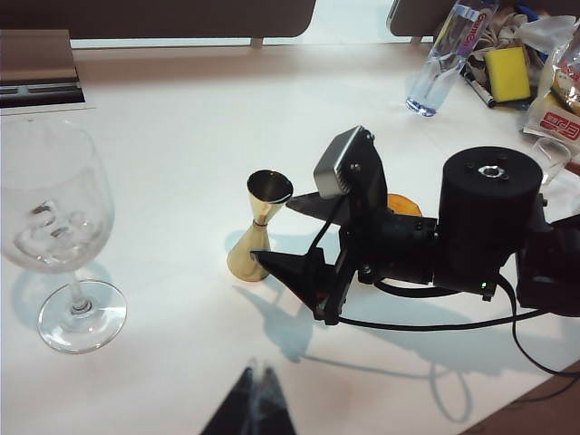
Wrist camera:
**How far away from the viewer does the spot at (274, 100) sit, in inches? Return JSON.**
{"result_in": 27.0}

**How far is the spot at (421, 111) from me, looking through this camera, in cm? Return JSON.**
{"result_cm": 75.4}

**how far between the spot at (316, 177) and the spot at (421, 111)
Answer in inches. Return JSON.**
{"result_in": 20.4}

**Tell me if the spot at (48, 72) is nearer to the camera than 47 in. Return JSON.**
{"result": true}

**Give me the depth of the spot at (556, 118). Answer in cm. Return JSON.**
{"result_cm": 75.5}

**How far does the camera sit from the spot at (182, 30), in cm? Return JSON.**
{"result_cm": 68.1}

